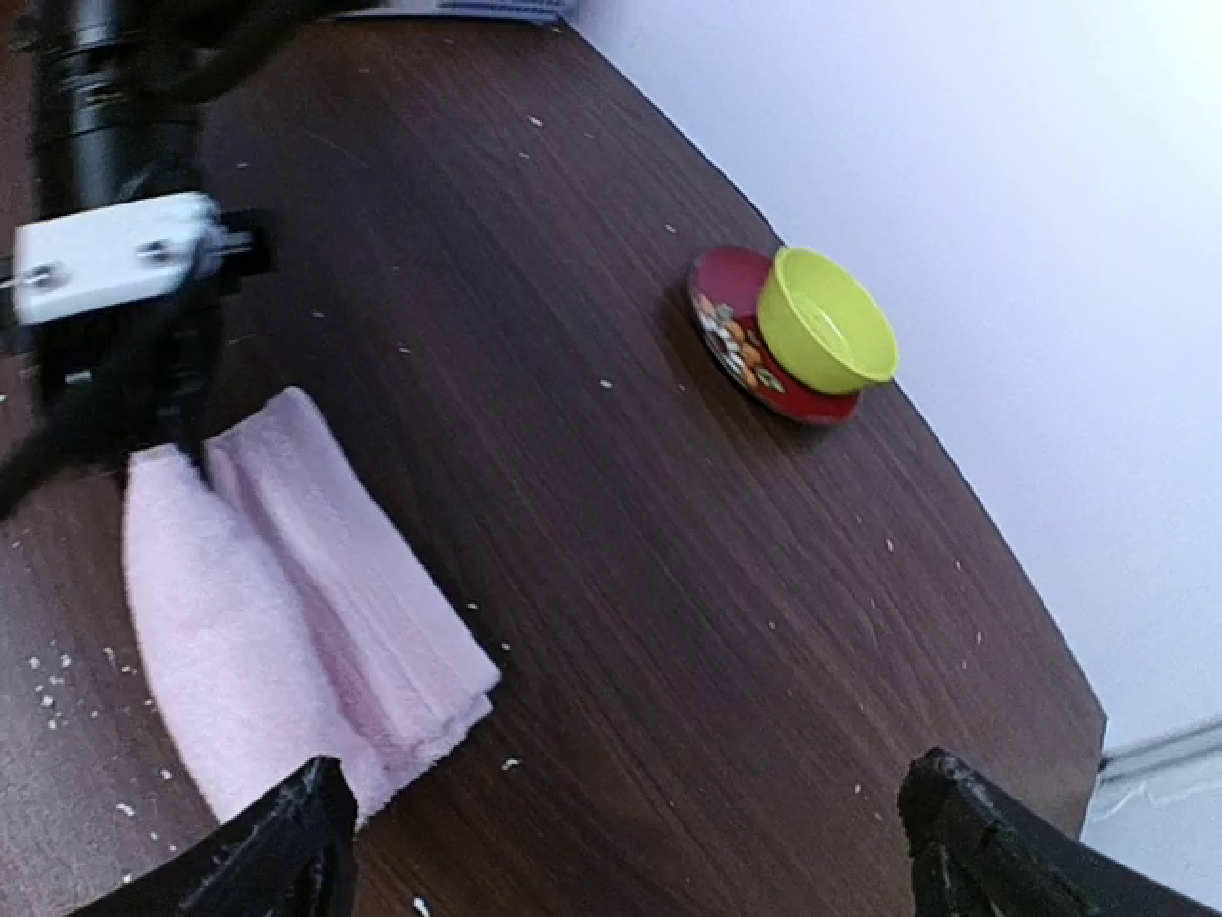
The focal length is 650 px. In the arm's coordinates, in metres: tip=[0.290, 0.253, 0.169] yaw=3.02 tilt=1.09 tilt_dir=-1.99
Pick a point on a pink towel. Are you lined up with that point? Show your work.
Pink towel: pixel (298, 635)
Spot straight below the gripper: (424, 818)
Error right in the image ≈ -0.055 m
Error up in the image ≈ 0.048 m
Image right, in the arm's axes = (cos(yaw), sin(yaw)) = (cos(3.02), sin(3.02)) = (-0.993, 0.121)
Image up, in the arm's axes = (-sin(yaw), cos(yaw)) = (-0.121, -0.993)
Move = error right × image right + error up × image up = -0.055 × (-0.993, 0.121) + 0.048 × (-0.121, -0.993) = (0.049, -0.054) m
Goal = tip + move = (0.290, 0.253) + (0.049, -0.054) = (0.339, 0.199) m
Distance to move = √(0.049² + (-0.054)²) = 0.073 m
Lined up (within 0.02 m)? 0.073 ≥ 0.02, so no
